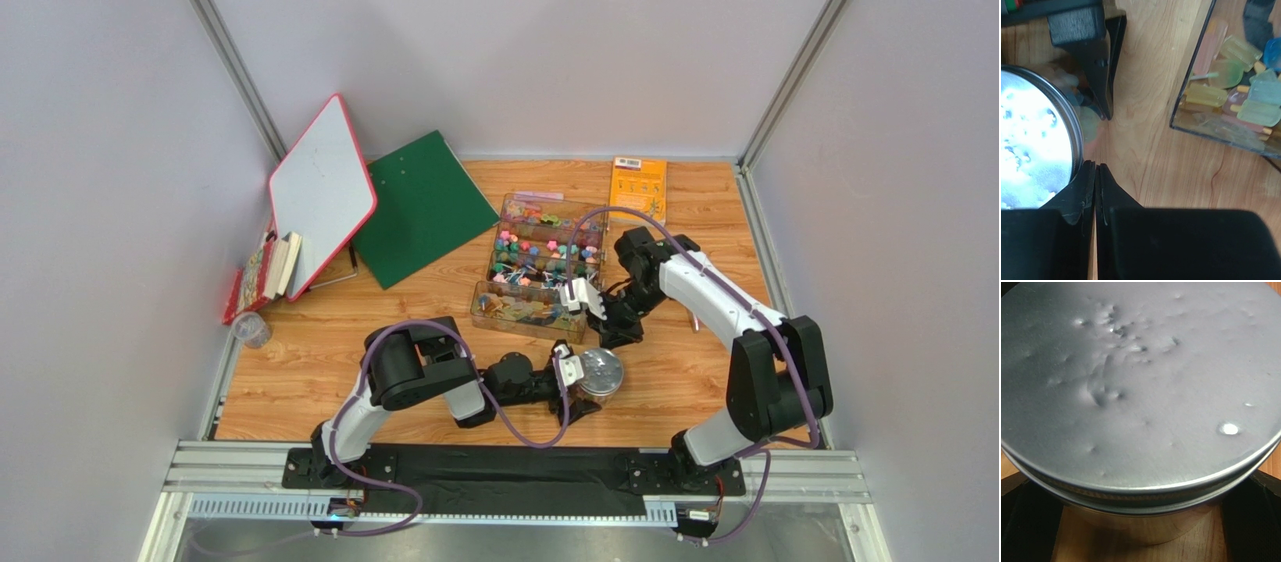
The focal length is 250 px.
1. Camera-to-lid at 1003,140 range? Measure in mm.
119 mm
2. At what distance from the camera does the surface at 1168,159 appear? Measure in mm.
226 mm
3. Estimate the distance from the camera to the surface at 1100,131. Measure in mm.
220 mm
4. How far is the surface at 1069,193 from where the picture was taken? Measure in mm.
91 mm
